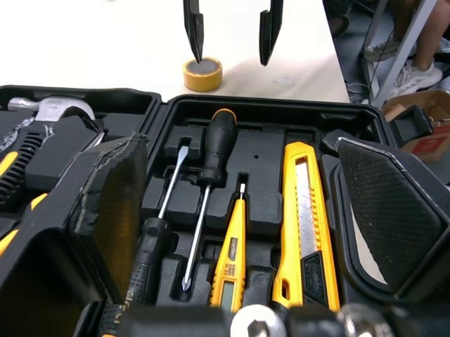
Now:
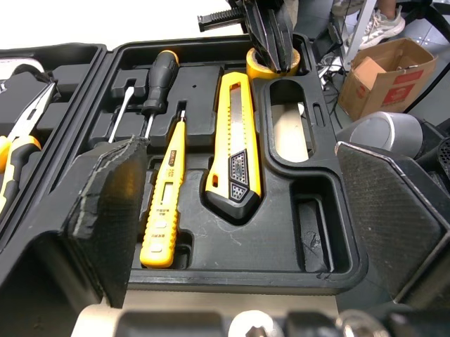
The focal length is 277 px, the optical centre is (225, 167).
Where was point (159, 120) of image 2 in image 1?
[217, 195]
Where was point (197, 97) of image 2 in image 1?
[260, 172]
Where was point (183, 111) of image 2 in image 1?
[242, 184]
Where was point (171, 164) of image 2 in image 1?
[232, 257]
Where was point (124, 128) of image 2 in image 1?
[176, 200]
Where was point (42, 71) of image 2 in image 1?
[92, 117]
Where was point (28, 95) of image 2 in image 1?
[75, 145]
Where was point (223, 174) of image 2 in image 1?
[294, 282]
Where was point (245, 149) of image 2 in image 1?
[319, 251]
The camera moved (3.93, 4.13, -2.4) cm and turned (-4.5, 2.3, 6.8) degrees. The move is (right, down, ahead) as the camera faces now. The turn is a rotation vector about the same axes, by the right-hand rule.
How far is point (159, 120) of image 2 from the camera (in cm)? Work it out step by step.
In image 1: (217, 195)
Lens distortion: small
Without the rotation = (217, 195) rotated by (4.5, -2.3, -6.8) degrees = (208, 175)
Shift in y = 175 - 120 = 55 px
Pixels from centre = 175 - 167 = 8 px
Depth = (focal length * move down - pixels from centre * move ahead) / shift = (277 * 4.13 - 8 * (-2.4)) / 55 = (1144.01 - (-19.2)) / 55 = 1163.21 / 55 = 21.1 cm
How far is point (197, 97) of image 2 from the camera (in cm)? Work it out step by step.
In image 1: (260, 172)
Lens distortion: small
Without the rotation = (260, 172) rotated by (4.5, -2.3, -6.8) degrees = (248, 147)
Shift in x = 248 - 197 = 51 px
Pixels from centre = 248 - 225 = 23 px
Depth = (focal length * move right - pixels from centre * move ahead) / shift = (277 * 3.93 - 23 * (-2.4)) / 51 = (1088.61 - (-55.2)) / 51 = 1143.81 / 51 = 22.4 cm
